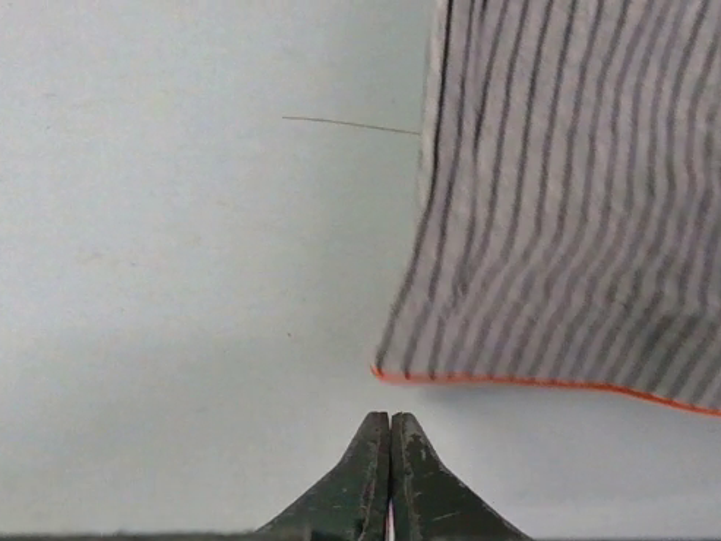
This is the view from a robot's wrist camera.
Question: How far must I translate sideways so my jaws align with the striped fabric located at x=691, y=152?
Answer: 7.8 centimeters to the right

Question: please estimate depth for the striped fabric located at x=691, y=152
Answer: About 16.2 centimeters

